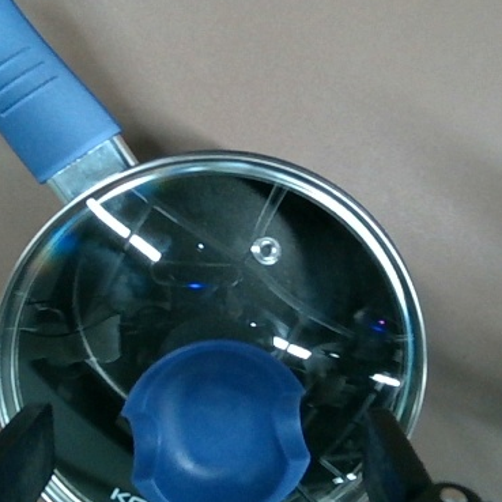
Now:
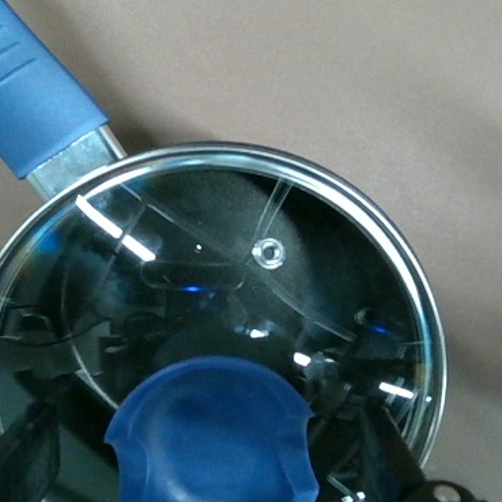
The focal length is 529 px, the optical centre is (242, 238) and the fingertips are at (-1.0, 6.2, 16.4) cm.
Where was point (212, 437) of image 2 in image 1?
[215, 413]
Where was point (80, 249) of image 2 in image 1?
[93, 248]
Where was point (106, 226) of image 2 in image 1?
[116, 227]
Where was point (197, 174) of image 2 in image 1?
[201, 179]
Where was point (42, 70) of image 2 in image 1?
[63, 86]
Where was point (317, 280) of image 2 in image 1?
[311, 277]
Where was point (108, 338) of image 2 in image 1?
[123, 325]
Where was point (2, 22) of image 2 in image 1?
[29, 44]
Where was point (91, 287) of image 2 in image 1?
[102, 283]
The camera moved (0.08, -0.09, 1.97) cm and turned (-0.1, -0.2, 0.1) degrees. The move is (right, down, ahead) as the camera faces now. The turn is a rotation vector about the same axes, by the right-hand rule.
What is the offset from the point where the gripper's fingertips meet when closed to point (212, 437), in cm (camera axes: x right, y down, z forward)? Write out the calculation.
Same point in image 1: (215, 413)
Lens distortion: small
With the camera's turn undone = (215, 413) rotated by (0.1, 0.2, -0.1) degrees = (217, 412)
Disparity in y = 412 − 437 = -25 px
Pixels from centre = 412 − 238 = 174 px
Depth = (focal length × move down − pixels from centre × move ahead) / disparity = (529 × (-0.09) − 174 × 1.97) / (-25) = (-47.61 − 342.78) / (-25) = -390.39 / (-25) = 15.6 cm
Right of the camera = (x − centre x) × depth / focal length = (212 − 242) × 15.6 / 529 = -0.9 cm
Down from the camera = (y − centre y) × depth / focal length = (437 − 238) × 15.6 / 529 = 5.9 cm
From the fingertips = (right, down, depth) − fingertips = (-0.9, 5.9, 15.6) − (-1.0, 6.2, 16.4) = (0.1, -0.3, -0.8) cm
Would closing now pinch that exact spot? yes
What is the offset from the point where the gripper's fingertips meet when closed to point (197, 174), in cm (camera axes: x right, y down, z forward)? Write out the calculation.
Same point in image 1: (201, 179)
Lens distortion: small
With the camera's turn undone = (201, 179) rotated by (0.1, 0.2, -0.1) degrees = (203, 178)
Disparity in x = 203 − 197 = 6 px, too small to triangulate
Depth ≈ 18.4 cm
Right of the camera = (x − centre x) × depth / focal length = (197 − 242) × 18.4 / 529 = -1.6 cm
Down from the camera = (y − centre y) × depth / focal length = (174 − 238) × 18.4 / 529 = -2.2 cm
From the fingertips = (right, down, depth) − fingertips = (-1.6, -2.2, 18.4) − (-1.0, 6.2, 16.4) = (-0.6, -8.4, 2.0) cm
Would closing now pinch that exact spot? no
